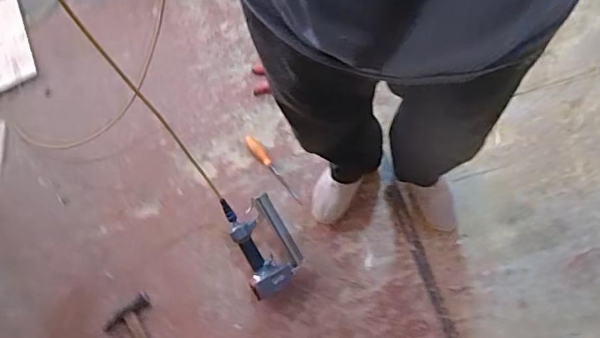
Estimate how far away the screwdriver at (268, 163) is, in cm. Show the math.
Edge pixels: (245, 136), (302, 202)
Actual size across the view: about 24.4 cm
Size in pixels = sqrt((302 - 245)^2 + (202 - 136)^2) = 87 px
Focal length: about 490 px
Distance = focal length * actual size / size in pixels = 490 * 24.4 / 87 = 137.4 cm
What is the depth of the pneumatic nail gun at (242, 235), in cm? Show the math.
Edge pixels: (223, 198), (262, 299)
Actual size across the view: about 27.7 cm
Size in pixels = sqrt((262 - 223)^2 + (299 - 198)^2) = 108 px
Distance = focal length * actual size / size in pixels = 490 * 27.7 / 108 = 125.7 cm
